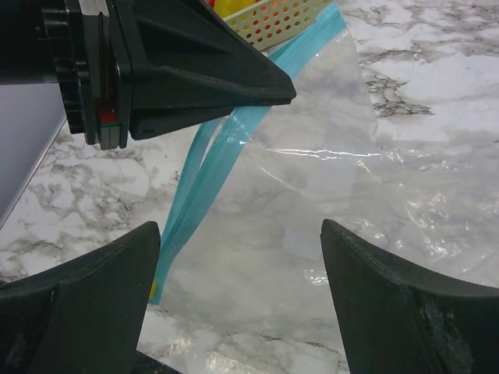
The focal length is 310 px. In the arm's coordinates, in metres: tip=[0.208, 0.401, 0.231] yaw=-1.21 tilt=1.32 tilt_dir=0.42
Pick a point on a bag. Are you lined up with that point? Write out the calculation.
Bag: pixel (312, 210)
Where the gripper would land if lowered vertically: (295, 286)
Gap right in the image ≈ 0.027 m
Gap up in the image ≈ 0.085 m
Image right, in the arm's axes = (cos(yaw), sin(yaw)) = (cos(-1.21), sin(-1.21)) = (0.353, -0.936)
Image up, in the arm's axes = (-sin(yaw), cos(yaw)) = (0.936, 0.353)
Move = gap right × image right + gap up × image up = 0.027 × (0.353, -0.936) + 0.085 × (0.936, 0.353) = (0.089, 0.005) m
New position = tip + move = (0.208, 0.401) + (0.089, 0.005) = (0.297, 0.406) m
Length of the move = √(0.089² + 0.005²) = 0.089 m
Lined up (within 0.02 m)? 0.089 ≥ 0.02, so no
